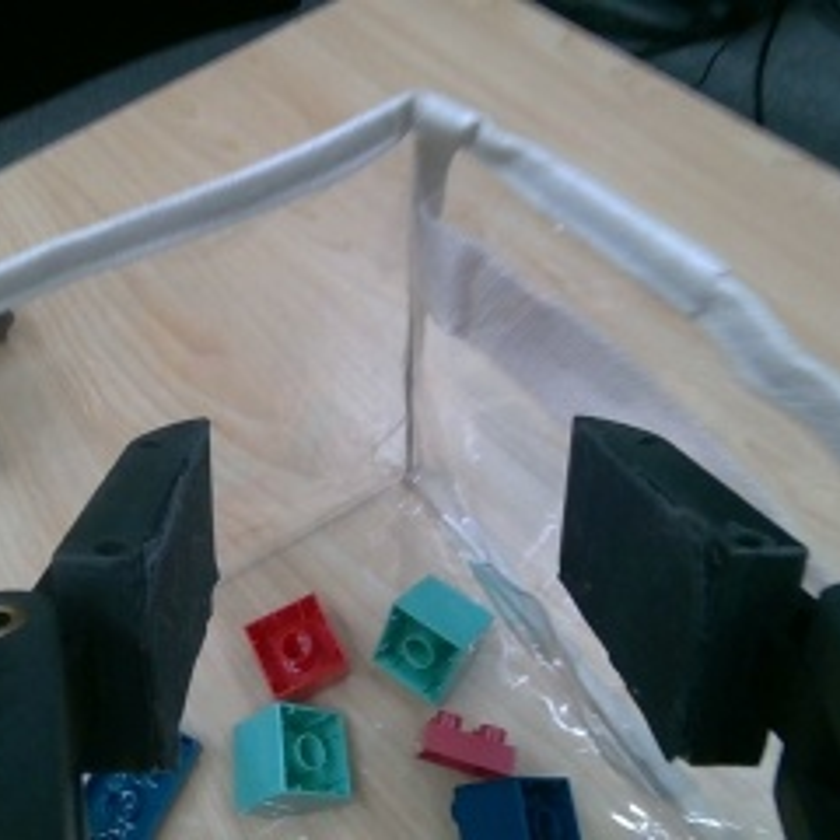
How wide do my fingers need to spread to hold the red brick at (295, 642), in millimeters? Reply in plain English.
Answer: The real width of the red brick at (295, 642) is roughly 30 mm.
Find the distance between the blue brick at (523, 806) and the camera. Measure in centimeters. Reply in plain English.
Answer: The camera is separated from the blue brick at (523, 806) by 25.0 cm.
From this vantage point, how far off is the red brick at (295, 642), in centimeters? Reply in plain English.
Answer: The red brick at (295, 642) is at a depth of 29.9 cm.
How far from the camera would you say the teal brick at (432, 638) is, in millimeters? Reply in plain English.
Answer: From the viewpoint of this photo, the teal brick at (432, 638) is 288 mm away.
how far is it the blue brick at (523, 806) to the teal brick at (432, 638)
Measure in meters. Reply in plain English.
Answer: Measured in 3D, the distance from the blue brick at (523, 806) to the teal brick at (432, 638) is 0.064 m.
